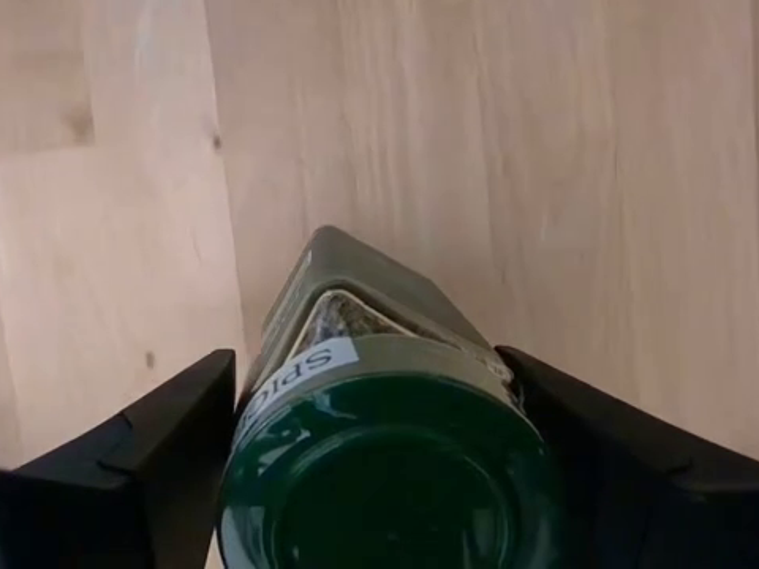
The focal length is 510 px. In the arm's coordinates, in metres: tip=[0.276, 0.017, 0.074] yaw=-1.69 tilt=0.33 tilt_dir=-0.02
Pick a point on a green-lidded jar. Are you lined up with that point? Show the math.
Green-lidded jar: at (388, 460)
Going straight down, the gripper lands at: (362, 379)
Gap right in the image ≈ 0.000 m
Gap up in the image ≈ -0.001 m
Image right, in the arm's axes = (cos(yaw), sin(yaw)) = (cos(-1.69), sin(-1.69)) = (-0.119, -0.993)
Image up, in the arm's axes = (-sin(yaw), cos(yaw)) = (0.993, -0.119)
Move = gap right × image right + gap up × image up = 0.000 × (-0.119, -0.993) + (-0.001) × (0.993, -0.119) = (-0.001, 0.000) m
New position = tip + move = (0.276, 0.017) + (-0.001, 0.000) = (0.275, 0.017) m
Length of the move = √((-0.001)² + 0.000²) = 0.001 m
Lined up (within 0.02 m)? 0.001 < 0.02, so yes
